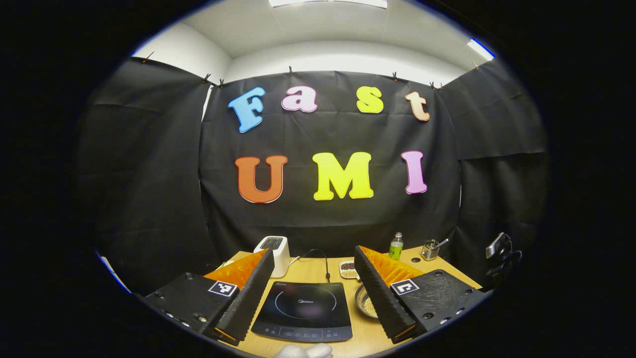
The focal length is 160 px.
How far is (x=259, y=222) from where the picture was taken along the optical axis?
837mm

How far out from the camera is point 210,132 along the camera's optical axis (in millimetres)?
830

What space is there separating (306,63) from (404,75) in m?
0.771

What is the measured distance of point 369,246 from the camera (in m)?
0.838

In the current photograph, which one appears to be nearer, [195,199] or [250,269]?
[250,269]

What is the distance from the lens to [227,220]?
0.839m

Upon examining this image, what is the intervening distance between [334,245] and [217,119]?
3.816ft

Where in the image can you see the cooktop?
(303, 308)

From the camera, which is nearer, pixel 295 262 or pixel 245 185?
pixel 295 262

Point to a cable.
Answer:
(327, 273)

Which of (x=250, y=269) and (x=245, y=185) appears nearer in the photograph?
(x=250, y=269)

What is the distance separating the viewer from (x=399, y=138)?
82.3cm

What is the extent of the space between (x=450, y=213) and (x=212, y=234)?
1671 mm

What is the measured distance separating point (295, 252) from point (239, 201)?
469mm

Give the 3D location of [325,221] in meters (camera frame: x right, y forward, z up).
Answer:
(0.049, 0.836, -0.242)

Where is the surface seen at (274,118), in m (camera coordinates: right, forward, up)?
(-0.240, 0.825, 0.414)

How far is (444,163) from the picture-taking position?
32.13 inches

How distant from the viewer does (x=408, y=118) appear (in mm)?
816

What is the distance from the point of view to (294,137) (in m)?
0.829
